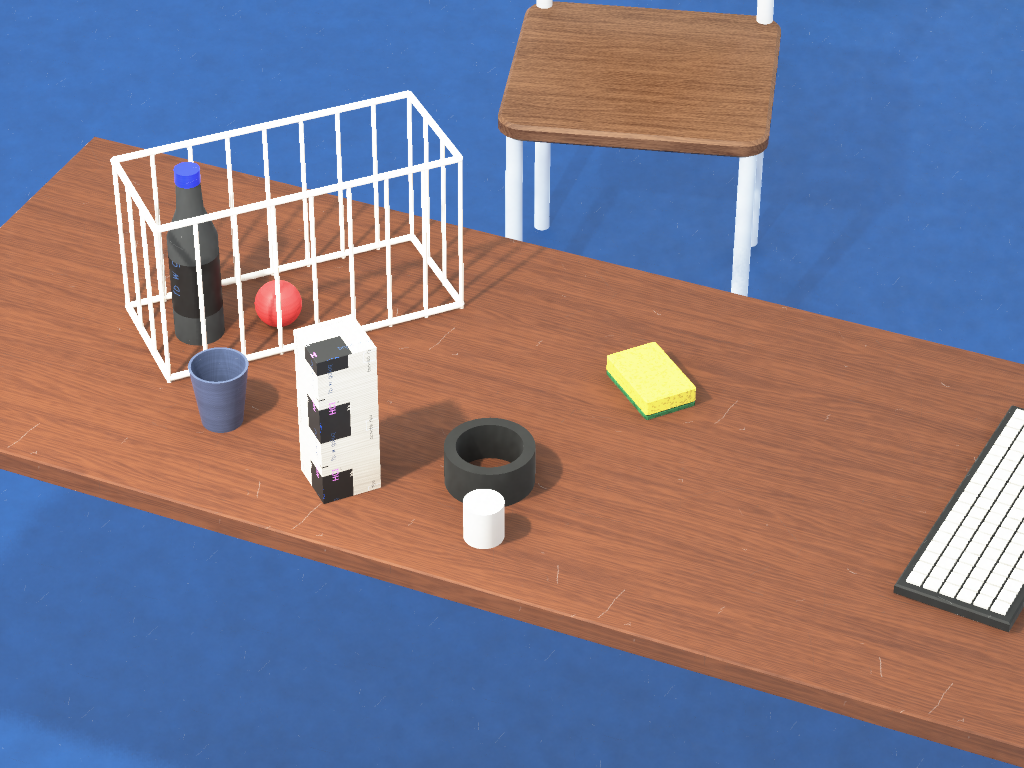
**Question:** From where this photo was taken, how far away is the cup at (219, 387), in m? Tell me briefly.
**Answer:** Somewhere near 3.08 m.

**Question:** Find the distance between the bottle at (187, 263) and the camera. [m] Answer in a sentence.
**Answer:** The camera is 3.19 m from the bottle at (187, 263).

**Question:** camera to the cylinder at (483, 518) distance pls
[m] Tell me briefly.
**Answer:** Somewhere near 2.94 m.

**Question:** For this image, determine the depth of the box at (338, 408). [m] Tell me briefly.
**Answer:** About 2.96 m from the camera.

